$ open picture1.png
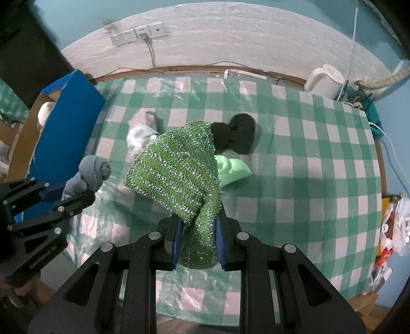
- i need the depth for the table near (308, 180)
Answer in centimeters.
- Approximately 21.1 centimetres.
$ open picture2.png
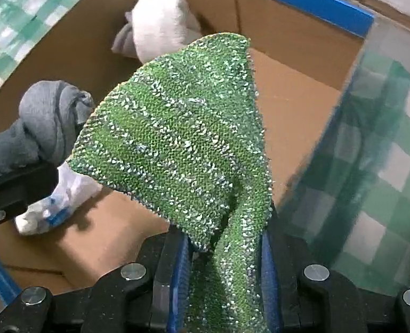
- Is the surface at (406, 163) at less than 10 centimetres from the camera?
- No.
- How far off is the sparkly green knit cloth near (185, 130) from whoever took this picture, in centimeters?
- Approximately 9.4 centimetres.
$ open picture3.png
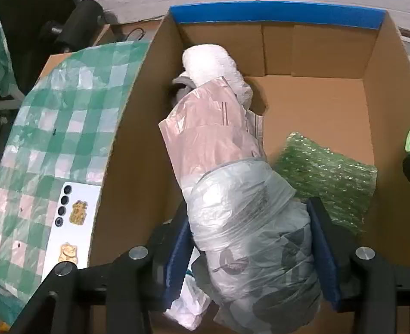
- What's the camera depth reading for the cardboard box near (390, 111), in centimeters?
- Approximately 19.8 centimetres.
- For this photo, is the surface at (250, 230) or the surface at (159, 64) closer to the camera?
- The surface at (250, 230).
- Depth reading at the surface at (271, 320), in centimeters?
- Approximately 8.8 centimetres.
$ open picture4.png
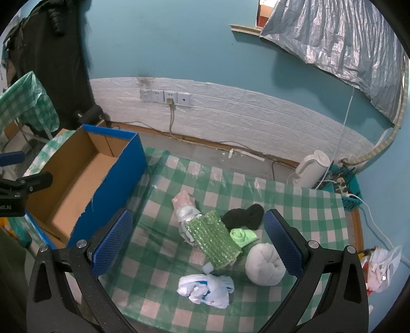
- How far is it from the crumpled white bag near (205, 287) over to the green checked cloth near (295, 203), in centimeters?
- Approximately 31.5 centimetres.
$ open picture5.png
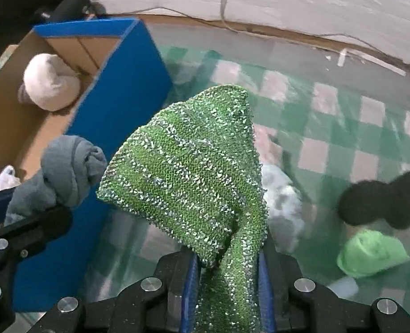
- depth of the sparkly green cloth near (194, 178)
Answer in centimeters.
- Approximately 9.4 centimetres.
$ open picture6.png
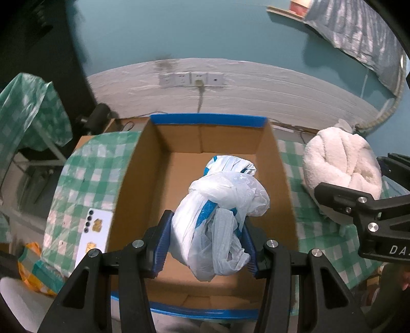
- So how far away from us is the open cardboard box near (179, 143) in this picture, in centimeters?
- Approximately 34.1 centimetres.
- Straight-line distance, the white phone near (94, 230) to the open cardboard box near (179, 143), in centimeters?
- Approximately 27.4 centimetres.
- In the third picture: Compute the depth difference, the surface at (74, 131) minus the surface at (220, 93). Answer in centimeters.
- Approximately 23.7 centimetres.
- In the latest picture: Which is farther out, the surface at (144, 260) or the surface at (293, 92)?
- The surface at (293, 92).
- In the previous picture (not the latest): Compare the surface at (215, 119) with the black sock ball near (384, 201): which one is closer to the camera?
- The surface at (215, 119).
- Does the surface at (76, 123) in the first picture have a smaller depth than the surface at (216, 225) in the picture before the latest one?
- No.
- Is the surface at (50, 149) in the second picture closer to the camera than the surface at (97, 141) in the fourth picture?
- Yes.
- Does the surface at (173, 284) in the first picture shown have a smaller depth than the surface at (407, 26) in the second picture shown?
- Yes.
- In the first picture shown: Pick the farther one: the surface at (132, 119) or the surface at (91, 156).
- The surface at (132, 119).
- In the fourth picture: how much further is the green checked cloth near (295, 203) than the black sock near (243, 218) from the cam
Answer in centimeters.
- Approximately 5.1 centimetres.
